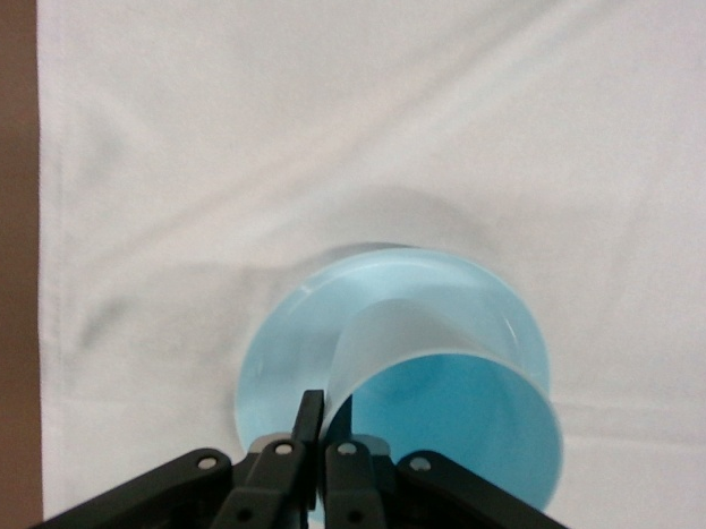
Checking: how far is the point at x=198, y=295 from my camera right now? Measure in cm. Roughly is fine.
It's roughly 25 centimetres from the lens.

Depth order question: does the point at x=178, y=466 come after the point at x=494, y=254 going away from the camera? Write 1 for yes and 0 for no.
0

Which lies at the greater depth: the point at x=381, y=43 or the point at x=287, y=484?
The point at x=381, y=43 is deeper.

